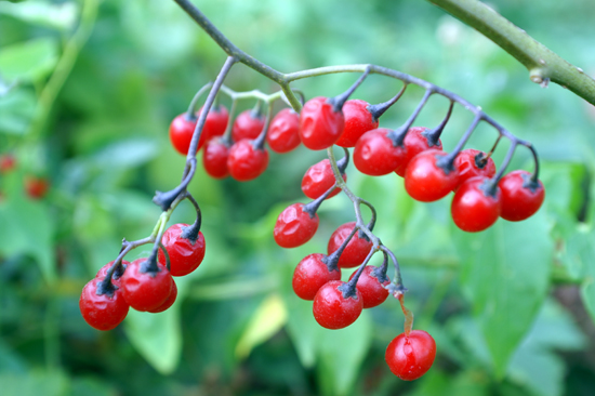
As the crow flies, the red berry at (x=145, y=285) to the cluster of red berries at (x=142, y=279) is 0.1 cm.
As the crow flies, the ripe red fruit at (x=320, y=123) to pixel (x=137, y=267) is 4.0 cm.
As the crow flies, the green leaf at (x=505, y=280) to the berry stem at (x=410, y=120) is 8.1 cm.
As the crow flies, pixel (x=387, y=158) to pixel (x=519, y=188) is 2.5 cm.
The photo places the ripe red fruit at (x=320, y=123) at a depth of 12.6 cm.
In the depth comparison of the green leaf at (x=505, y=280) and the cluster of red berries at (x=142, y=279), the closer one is the cluster of red berries.
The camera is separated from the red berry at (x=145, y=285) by 12.1 cm.
